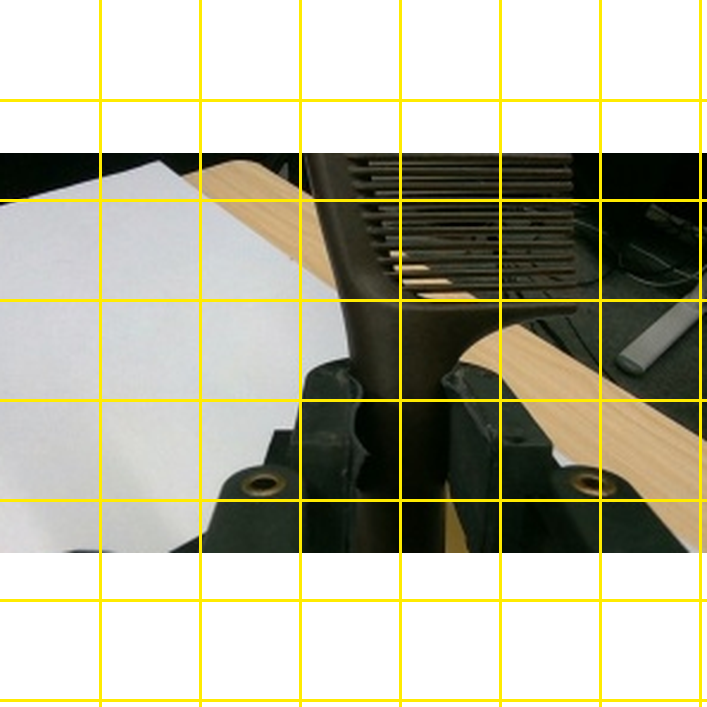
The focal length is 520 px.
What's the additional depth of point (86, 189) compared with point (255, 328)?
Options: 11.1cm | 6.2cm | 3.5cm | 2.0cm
11.1cm
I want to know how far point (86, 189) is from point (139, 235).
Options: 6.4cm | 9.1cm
9.1cm
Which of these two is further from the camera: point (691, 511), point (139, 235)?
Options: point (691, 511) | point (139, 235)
point (139, 235)
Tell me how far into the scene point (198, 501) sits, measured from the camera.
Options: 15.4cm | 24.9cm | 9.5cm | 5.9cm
24.9cm
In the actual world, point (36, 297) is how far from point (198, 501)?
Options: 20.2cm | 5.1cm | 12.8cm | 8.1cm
20.2cm
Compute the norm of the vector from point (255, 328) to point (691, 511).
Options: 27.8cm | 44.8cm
27.8cm
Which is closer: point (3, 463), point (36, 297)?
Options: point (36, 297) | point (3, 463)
point (3, 463)
